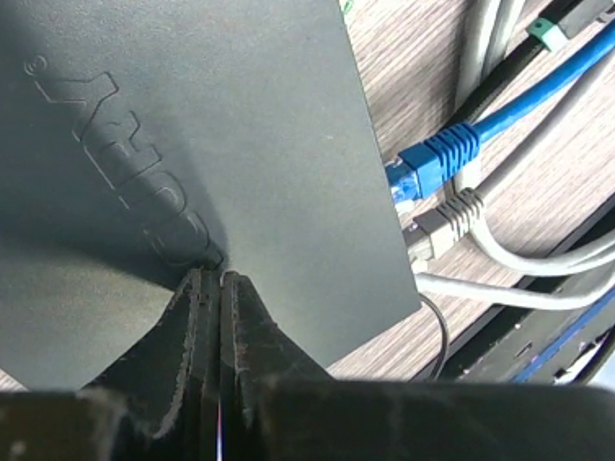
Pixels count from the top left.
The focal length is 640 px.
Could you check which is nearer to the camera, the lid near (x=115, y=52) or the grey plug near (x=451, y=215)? lid
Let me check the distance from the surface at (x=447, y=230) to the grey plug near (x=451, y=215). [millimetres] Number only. 5
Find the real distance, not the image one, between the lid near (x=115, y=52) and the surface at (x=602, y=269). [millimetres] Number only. 310
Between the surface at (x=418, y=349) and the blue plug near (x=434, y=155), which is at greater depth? surface at (x=418, y=349)
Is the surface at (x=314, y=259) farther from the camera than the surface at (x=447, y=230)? no
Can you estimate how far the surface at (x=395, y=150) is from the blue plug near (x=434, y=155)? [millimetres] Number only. 36
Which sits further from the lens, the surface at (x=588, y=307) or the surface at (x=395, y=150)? surface at (x=588, y=307)
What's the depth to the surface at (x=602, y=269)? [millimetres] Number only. 349
